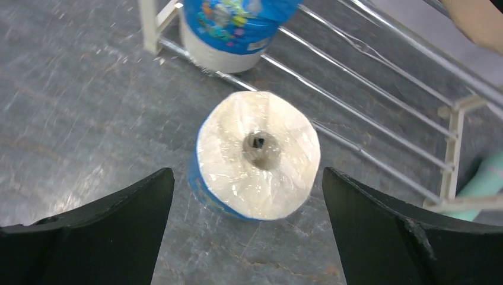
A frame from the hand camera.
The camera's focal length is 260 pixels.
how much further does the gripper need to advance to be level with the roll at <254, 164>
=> 37 millimetres
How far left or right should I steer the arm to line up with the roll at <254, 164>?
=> right 4 millimetres
